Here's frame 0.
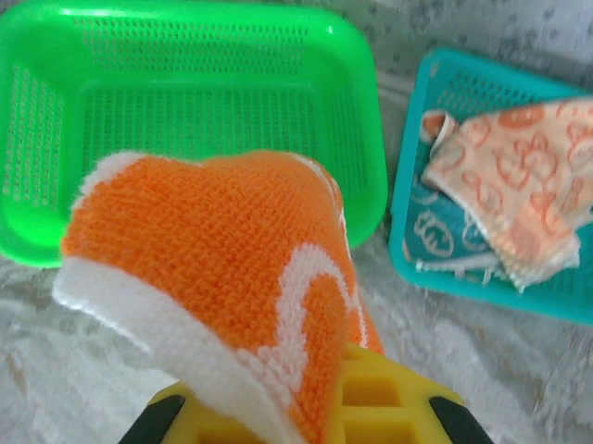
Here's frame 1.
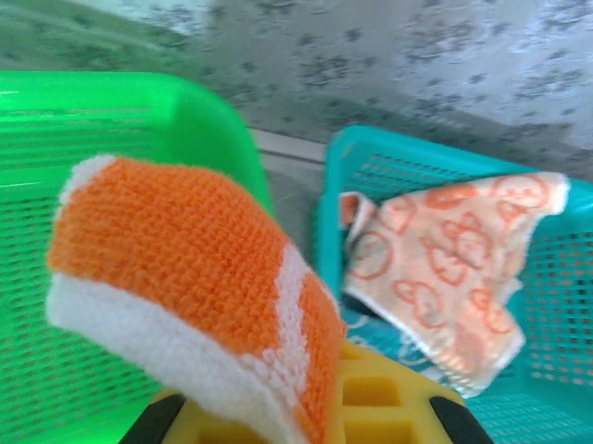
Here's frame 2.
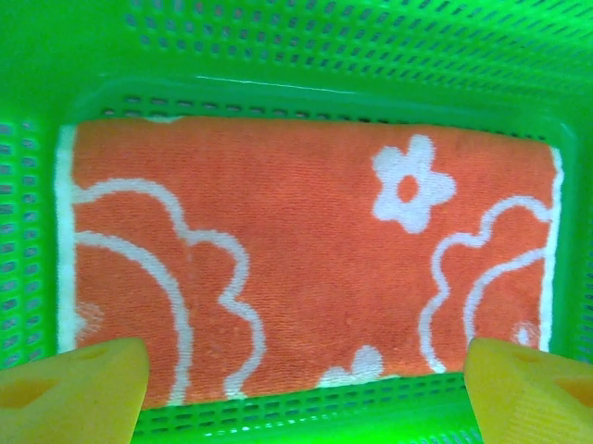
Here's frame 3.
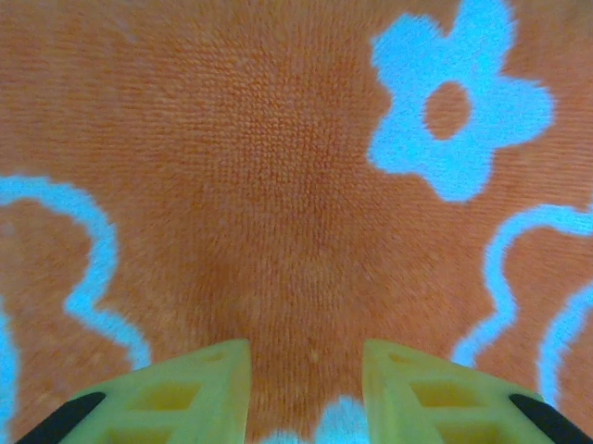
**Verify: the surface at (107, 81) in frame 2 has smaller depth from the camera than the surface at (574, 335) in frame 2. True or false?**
True

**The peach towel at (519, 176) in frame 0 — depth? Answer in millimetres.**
437 mm

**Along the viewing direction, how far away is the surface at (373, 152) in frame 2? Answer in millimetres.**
181 mm

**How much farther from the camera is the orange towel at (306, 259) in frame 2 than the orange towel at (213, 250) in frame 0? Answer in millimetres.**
123 mm

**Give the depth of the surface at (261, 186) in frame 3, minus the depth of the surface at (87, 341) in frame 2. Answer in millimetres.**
-59 mm

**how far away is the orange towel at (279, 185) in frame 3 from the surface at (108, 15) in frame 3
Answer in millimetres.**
53 mm

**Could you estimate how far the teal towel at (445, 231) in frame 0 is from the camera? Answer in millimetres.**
445 mm

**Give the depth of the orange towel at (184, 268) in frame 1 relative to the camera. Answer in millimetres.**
50 mm

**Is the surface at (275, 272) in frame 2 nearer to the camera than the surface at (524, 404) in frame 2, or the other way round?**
The surface at (524, 404) in frame 2

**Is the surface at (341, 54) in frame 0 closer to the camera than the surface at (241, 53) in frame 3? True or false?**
False

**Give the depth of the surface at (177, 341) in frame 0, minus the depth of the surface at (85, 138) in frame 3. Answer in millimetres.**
-36 mm

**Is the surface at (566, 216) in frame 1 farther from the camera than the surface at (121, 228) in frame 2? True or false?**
True

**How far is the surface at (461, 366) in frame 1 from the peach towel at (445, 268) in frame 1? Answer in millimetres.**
94 mm

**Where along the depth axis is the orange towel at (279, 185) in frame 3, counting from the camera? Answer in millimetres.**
91 mm

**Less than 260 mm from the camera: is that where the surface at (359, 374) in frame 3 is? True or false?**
True

